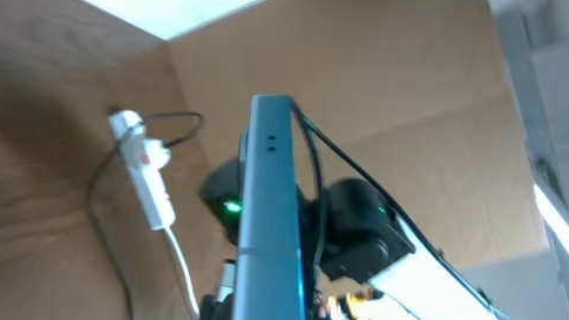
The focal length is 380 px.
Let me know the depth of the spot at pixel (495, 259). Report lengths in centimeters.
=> ~99.1cm
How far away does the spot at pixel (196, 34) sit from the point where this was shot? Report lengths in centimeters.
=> ~101.3cm
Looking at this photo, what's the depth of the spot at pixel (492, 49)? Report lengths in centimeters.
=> ~92.7cm
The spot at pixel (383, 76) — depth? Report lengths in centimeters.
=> ~96.4cm
